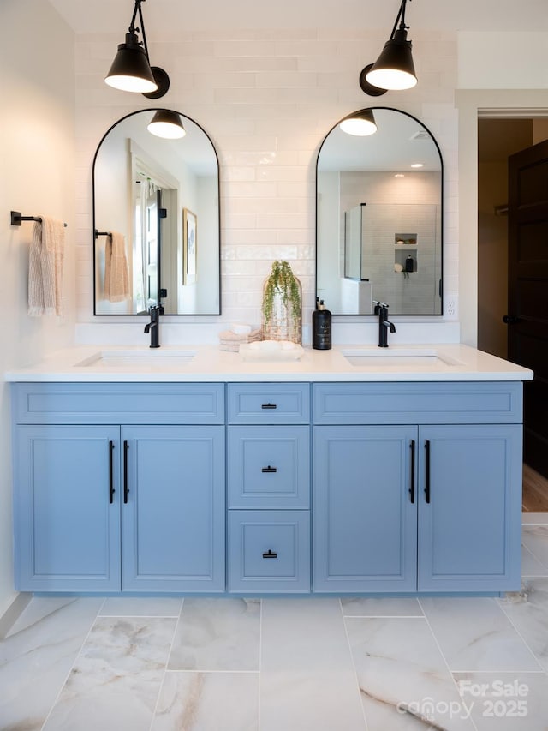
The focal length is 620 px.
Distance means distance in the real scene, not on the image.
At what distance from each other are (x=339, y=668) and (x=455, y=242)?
2033mm

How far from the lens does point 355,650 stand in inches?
81.7

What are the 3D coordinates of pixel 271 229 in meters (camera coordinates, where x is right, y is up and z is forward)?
(-0.01, 0.67, 3.04)

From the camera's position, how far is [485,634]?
7.13 feet

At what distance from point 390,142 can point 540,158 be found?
1.34 m

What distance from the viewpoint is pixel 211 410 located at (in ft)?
7.63

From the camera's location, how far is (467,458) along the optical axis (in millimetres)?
2355

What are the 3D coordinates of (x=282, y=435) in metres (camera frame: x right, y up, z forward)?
(0.03, -0.26, 2.34)

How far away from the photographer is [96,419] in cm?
233

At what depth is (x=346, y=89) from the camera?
9.79 ft

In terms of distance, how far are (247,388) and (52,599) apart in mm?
1132

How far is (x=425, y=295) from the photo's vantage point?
307 centimetres

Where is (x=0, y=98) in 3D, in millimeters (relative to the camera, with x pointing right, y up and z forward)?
(-954, 932, 2170)

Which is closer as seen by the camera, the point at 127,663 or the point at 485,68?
the point at 127,663

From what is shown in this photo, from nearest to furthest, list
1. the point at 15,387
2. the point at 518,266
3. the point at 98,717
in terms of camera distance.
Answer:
1. the point at 98,717
2. the point at 15,387
3. the point at 518,266

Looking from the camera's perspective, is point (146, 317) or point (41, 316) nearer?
point (41, 316)

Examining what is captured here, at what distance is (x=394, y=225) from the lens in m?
3.00

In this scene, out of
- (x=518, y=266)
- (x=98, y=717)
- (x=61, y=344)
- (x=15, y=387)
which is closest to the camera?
(x=98, y=717)

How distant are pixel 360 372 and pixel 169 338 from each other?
117 centimetres

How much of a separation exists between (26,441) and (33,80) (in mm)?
1414

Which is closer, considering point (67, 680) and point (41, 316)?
point (67, 680)

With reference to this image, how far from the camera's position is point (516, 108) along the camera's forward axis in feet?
9.95

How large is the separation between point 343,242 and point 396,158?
1.54 ft
